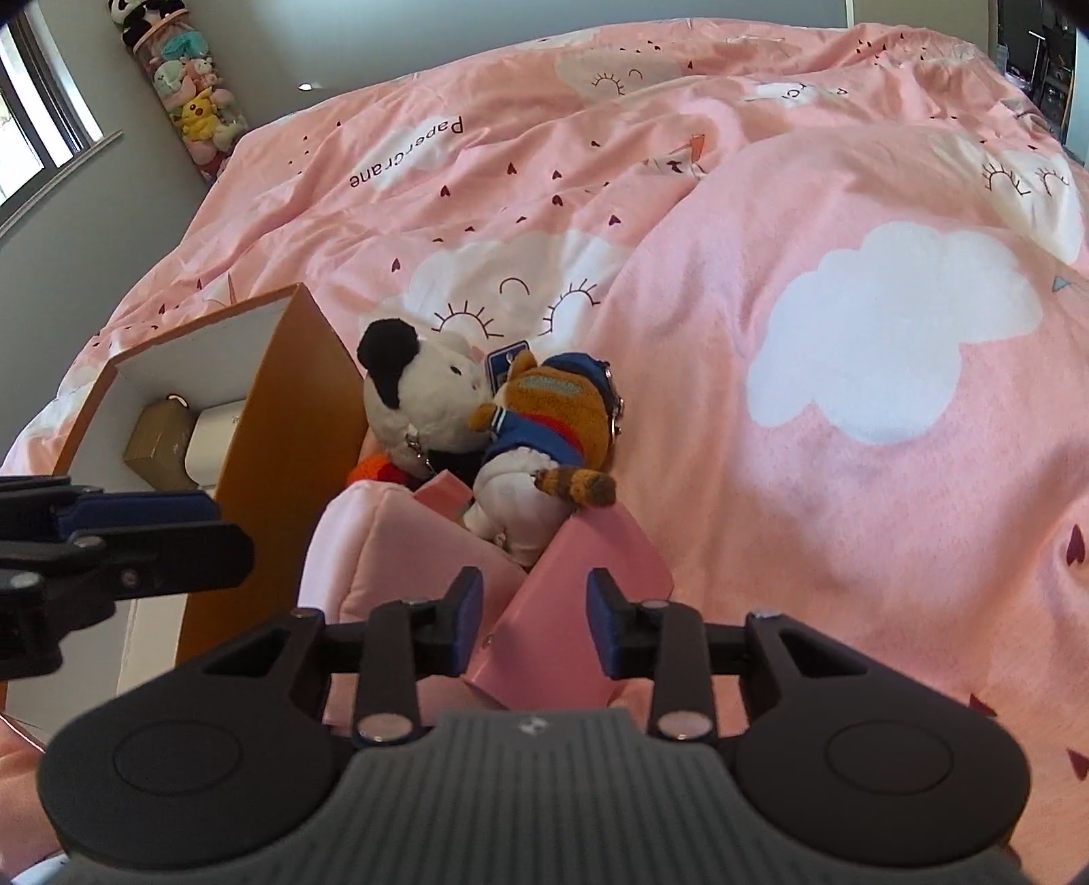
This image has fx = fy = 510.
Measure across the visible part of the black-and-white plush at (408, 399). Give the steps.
Physical size ~ 6.7 cm
Edge pixels: (363, 398), (485, 403)
Apparent size = sqrt((485 - 363)**2 + (403 - 398)**2) = 122 px
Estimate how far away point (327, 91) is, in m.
1.462
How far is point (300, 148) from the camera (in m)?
0.789
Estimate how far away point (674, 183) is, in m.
0.394
